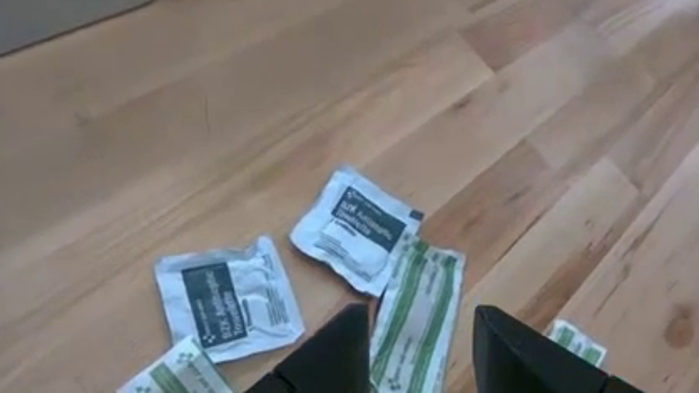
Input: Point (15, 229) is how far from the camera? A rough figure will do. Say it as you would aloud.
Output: Twenty-two centimetres.
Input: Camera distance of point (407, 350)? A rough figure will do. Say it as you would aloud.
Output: Twenty-five centimetres.
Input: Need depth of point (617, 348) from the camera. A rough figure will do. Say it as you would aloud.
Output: Thirty centimetres.
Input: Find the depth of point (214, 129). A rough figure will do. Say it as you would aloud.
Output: Twenty-seven centimetres.
